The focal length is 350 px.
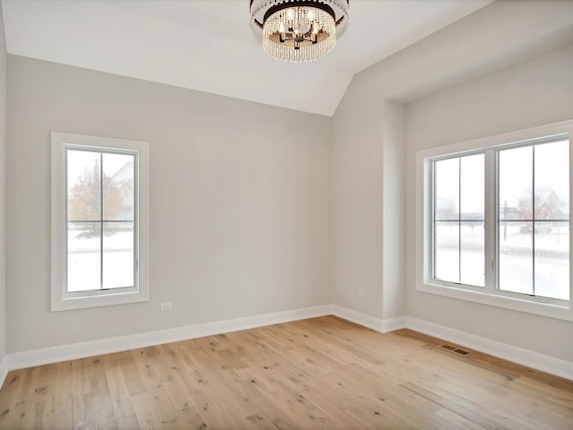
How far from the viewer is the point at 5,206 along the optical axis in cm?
301

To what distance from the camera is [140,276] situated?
3.67m

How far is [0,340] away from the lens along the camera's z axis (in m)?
2.83

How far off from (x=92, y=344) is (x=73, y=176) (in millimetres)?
1690

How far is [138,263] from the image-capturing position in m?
3.67

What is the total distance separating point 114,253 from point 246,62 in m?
2.57

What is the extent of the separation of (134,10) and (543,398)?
15.4 feet

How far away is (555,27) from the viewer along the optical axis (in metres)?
2.80

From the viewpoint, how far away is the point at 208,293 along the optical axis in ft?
13.4

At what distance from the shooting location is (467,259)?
3.92 m

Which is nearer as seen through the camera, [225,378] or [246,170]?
[225,378]

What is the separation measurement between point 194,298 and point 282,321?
1.26m

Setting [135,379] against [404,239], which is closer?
[135,379]

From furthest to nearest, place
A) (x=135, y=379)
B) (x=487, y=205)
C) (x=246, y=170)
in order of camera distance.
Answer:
(x=246, y=170) > (x=487, y=205) > (x=135, y=379)

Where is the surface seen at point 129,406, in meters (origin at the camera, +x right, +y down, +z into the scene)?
(-1.16, 1.41, 2.50)

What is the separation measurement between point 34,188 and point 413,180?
4.13 meters

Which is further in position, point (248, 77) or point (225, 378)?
point (248, 77)

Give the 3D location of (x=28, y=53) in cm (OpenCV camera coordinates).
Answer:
(-237, -148, 311)

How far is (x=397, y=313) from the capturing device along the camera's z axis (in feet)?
14.4

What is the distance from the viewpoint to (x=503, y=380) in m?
2.98

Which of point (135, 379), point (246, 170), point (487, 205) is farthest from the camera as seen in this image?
point (246, 170)

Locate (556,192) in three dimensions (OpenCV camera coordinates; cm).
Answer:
(243, -20, 319)

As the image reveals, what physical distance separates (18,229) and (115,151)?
114 cm
